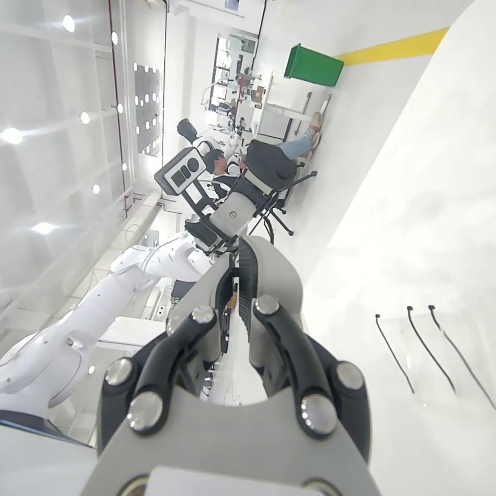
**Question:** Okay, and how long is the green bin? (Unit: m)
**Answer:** around 0.49 metres

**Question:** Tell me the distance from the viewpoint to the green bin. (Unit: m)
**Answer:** around 2.05 metres

